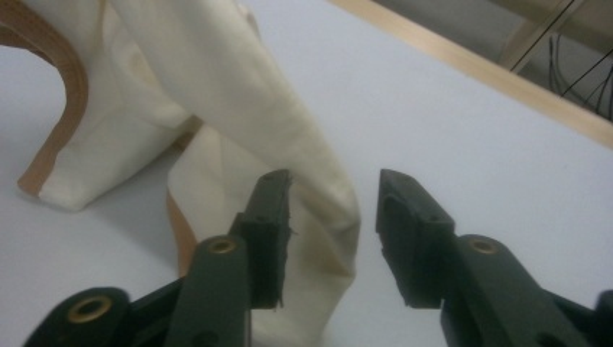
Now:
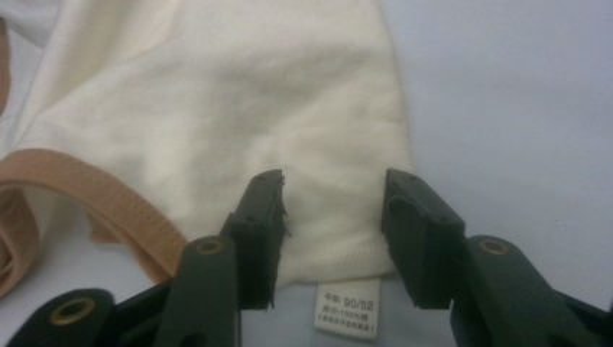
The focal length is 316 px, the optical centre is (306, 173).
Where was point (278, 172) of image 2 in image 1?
moved
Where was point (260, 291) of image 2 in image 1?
on the gripper
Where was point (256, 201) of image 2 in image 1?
on the gripper
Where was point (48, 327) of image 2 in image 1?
on the gripper
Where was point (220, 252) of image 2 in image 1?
on the gripper
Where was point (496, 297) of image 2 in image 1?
on the gripper
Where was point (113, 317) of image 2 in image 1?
on the gripper
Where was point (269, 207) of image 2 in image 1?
on the gripper
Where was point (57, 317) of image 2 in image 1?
on the gripper
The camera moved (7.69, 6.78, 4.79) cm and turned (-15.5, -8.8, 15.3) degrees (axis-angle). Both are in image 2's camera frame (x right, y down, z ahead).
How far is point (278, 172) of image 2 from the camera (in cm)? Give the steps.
In image 1: it moved, so can't triangulate
Depth by eye ≈ 10.1 cm
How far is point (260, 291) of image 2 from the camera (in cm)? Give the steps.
In image 1: it moves with the camera, so can't triangulate
Depth by eye ≈ 7.4 cm
